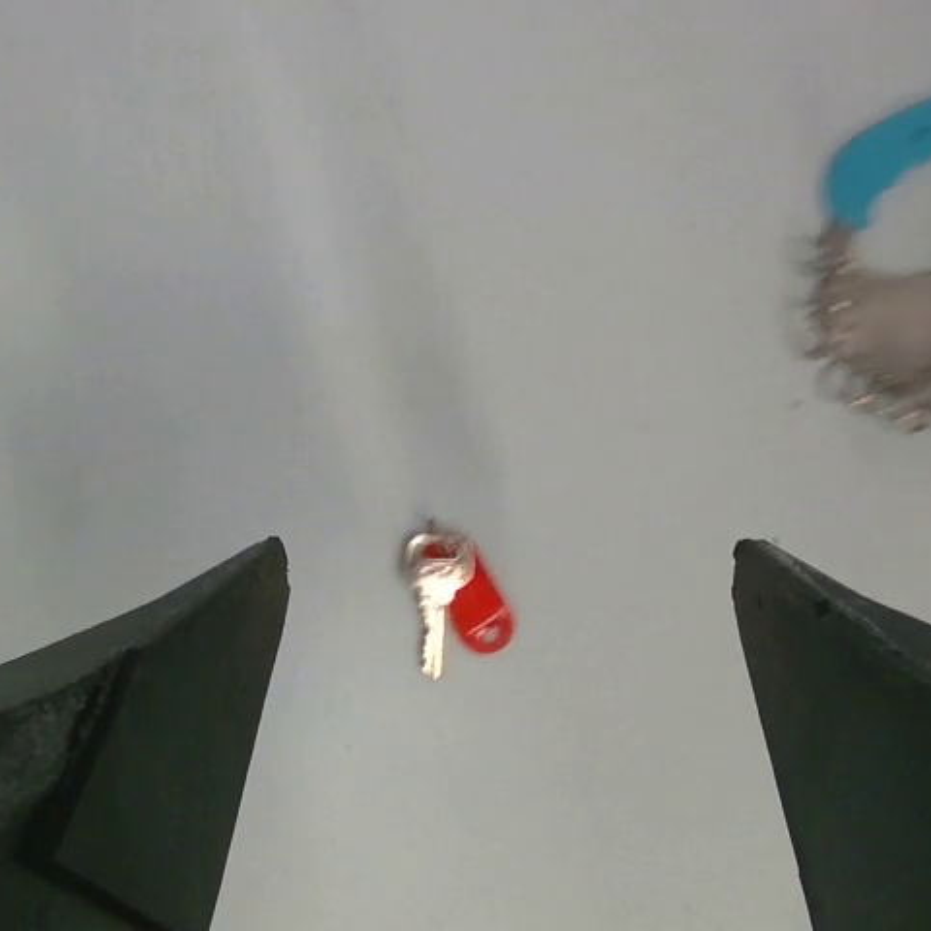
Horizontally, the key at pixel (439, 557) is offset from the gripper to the left.
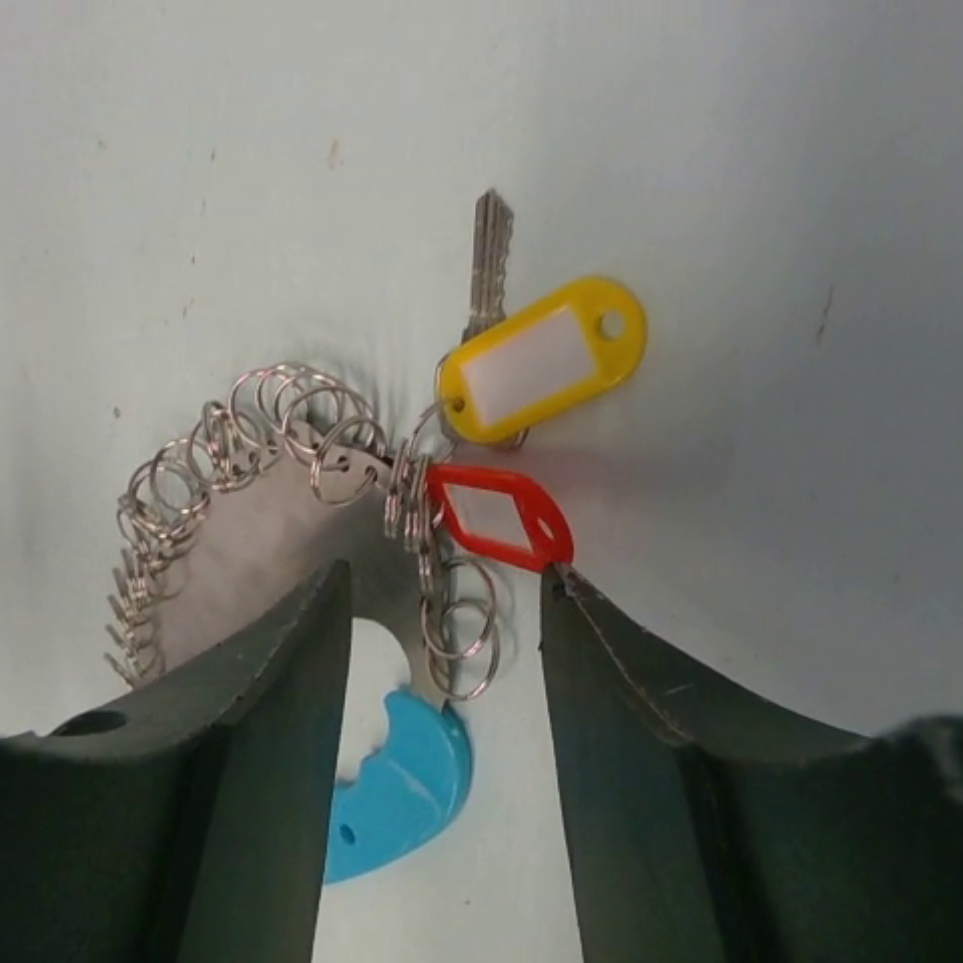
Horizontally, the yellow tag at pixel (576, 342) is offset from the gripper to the right.
